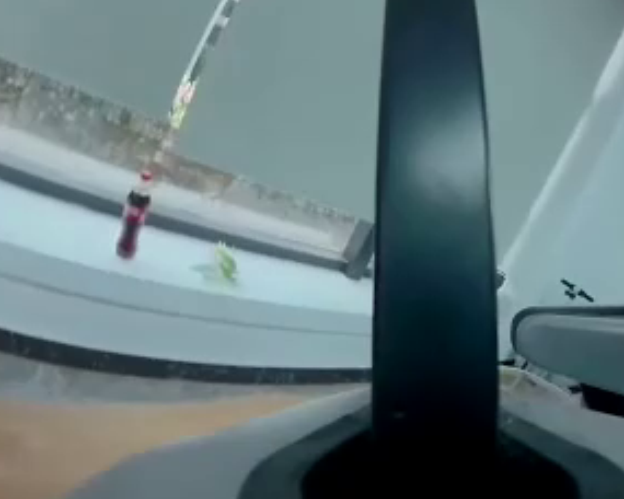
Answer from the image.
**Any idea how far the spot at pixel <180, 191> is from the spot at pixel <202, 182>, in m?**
about 0.091 m

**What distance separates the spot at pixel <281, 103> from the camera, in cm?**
about 106.2 cm

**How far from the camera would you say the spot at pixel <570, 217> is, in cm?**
about 158.1 cm

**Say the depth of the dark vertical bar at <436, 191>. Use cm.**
about 7.4 cm

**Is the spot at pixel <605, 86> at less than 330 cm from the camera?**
yep

